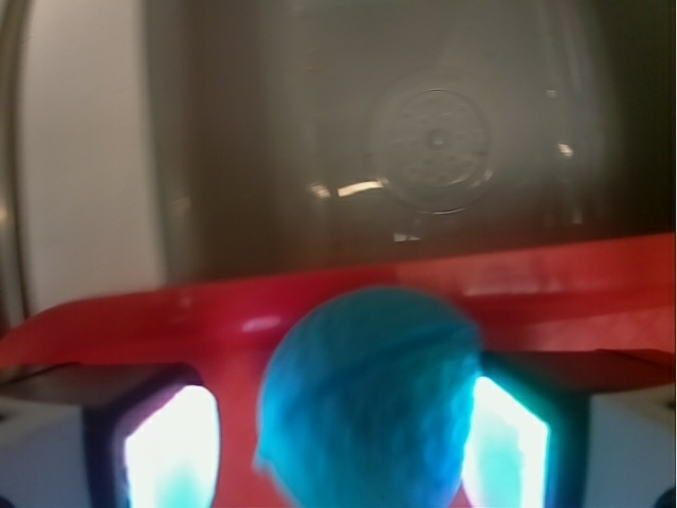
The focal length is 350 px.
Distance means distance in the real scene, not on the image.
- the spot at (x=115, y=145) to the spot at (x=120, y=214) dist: 2.1 centimetres
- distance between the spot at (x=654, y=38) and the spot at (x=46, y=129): 19.5 centimetres
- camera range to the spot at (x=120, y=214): 10.3 centimetres
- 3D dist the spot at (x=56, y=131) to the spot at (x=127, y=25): 4.0 centimetres
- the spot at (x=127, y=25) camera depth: 10.1 centimetres
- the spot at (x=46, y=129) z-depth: 10.3 centimetres
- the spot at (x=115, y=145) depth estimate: 10.3 centimetres
